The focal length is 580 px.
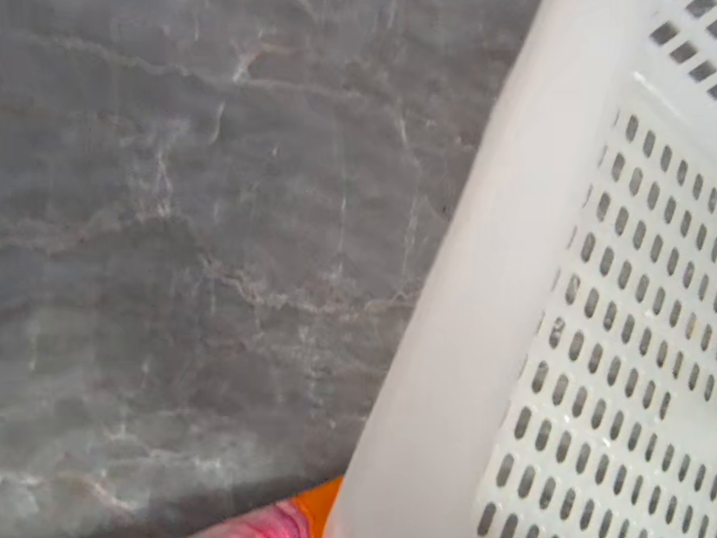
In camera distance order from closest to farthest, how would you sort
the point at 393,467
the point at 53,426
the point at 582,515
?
the point at 393,467 < the point at 53,426 < the point at 582,515

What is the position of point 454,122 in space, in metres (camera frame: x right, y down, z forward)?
(0.033, -0.046, 0.205)

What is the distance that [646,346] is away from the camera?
0.220 m

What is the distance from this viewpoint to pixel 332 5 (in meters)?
0.193

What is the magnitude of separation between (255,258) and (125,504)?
75mm

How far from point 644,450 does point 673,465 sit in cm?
1.5

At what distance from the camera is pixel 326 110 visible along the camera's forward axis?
0.189m

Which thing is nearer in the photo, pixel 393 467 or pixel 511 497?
pixel 393 467

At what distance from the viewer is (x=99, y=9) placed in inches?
6.63

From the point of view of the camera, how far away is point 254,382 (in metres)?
0.173

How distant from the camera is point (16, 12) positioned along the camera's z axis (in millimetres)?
161

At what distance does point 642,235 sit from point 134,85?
182mm

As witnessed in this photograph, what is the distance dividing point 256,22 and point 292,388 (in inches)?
4.13

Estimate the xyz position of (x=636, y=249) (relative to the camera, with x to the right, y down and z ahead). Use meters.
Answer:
(0.105, -0.006, 0.220)

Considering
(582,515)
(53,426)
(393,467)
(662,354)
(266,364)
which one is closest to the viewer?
(393,467)

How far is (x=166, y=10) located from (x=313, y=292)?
0.087 m

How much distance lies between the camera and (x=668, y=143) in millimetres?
229

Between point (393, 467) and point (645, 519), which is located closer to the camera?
point (393, 467)

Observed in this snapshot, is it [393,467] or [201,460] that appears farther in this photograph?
[201,460]

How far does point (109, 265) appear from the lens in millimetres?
163

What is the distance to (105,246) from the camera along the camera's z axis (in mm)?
163

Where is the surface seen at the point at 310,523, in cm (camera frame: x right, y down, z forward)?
(-1.4, 6.8, 16.1)

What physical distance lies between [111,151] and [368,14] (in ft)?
0.300
